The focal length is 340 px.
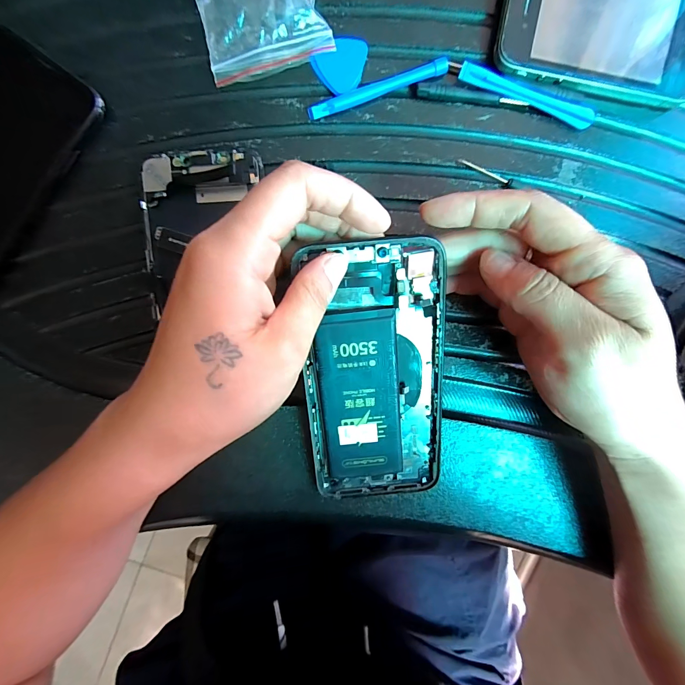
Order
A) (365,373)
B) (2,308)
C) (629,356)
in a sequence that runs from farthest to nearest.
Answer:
1. (2,308)
2. (365,373)
3. (629,356)

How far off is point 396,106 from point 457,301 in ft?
0.399

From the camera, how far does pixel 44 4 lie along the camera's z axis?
0.631ft

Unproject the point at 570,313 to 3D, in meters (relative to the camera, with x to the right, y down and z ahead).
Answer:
(0.092, -0.012, 0.139)

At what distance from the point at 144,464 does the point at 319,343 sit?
0.307 feet

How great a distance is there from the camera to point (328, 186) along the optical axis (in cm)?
13.6

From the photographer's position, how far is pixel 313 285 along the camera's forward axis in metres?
0.151

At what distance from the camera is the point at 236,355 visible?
0.121 meters

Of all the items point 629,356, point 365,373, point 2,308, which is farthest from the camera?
point 2,308

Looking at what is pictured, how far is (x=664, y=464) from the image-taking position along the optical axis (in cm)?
14.8

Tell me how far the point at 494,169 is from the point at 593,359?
0.439ft

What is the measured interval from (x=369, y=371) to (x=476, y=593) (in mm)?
257

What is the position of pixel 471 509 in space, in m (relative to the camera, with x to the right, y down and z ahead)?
(0.084, 0.108, 0.224)

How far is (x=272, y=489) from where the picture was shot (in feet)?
0.711

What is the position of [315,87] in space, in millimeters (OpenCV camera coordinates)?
(-16, -151, 204)

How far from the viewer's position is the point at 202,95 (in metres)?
0.201

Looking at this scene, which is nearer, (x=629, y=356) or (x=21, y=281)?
(x=629, y=356)

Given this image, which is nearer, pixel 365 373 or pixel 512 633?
pixel 365 373

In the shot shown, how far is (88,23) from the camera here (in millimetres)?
193

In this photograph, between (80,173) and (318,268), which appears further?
(80,173)

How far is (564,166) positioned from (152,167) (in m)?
0.246

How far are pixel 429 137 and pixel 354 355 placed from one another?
13.9 cm

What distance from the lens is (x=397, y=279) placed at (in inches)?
6.84
